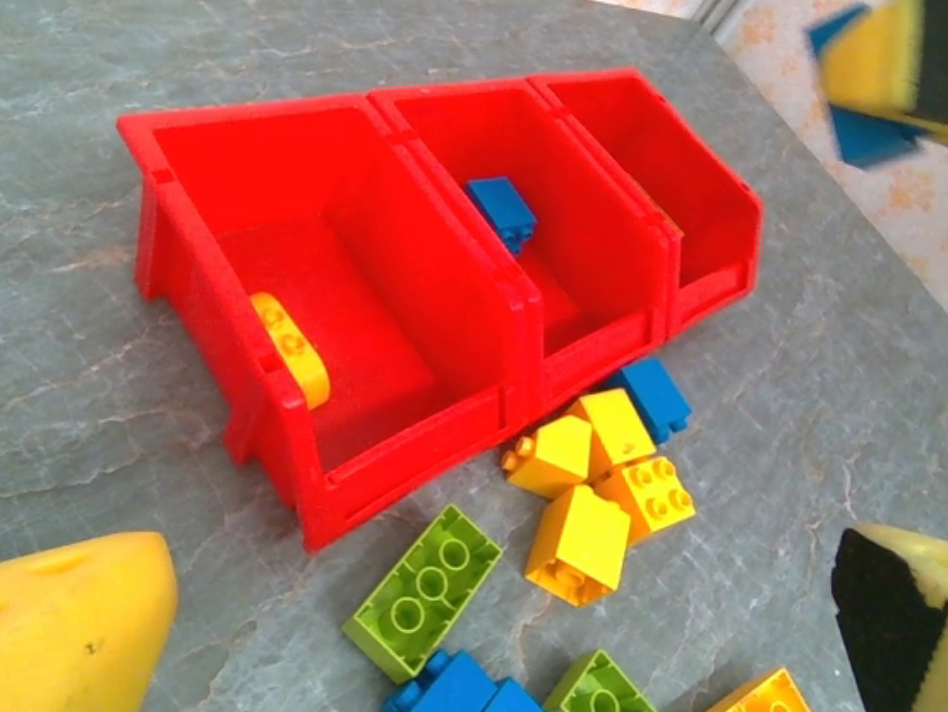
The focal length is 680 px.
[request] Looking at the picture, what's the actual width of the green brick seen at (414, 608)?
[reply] ~1.2 inches
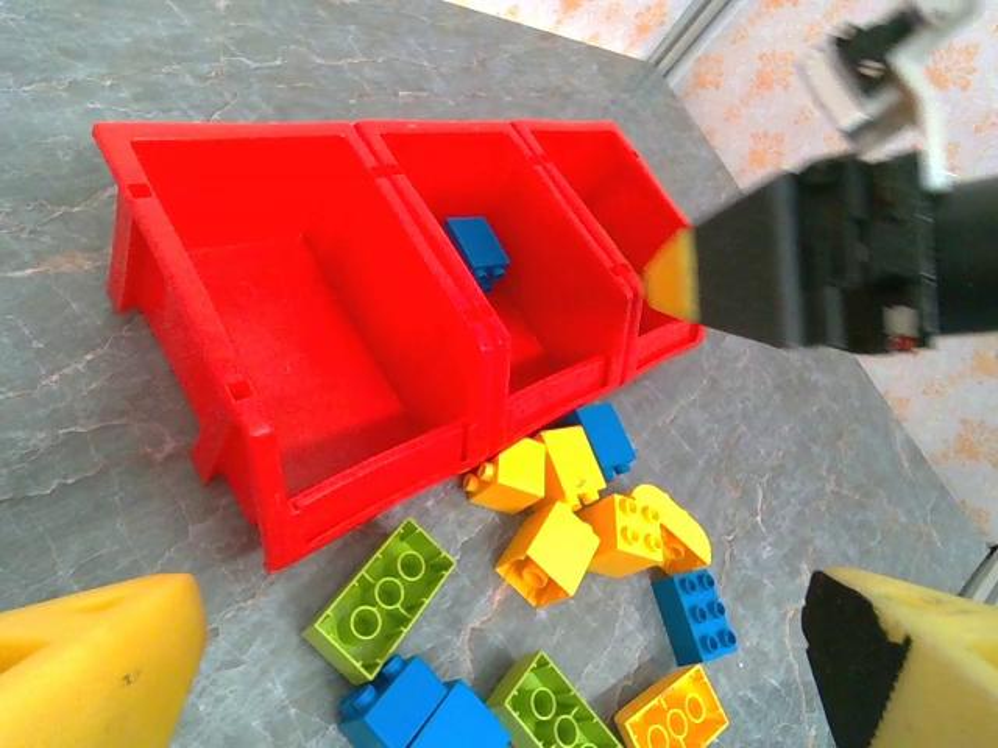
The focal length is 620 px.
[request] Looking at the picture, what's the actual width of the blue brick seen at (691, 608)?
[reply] ~1.5 inches
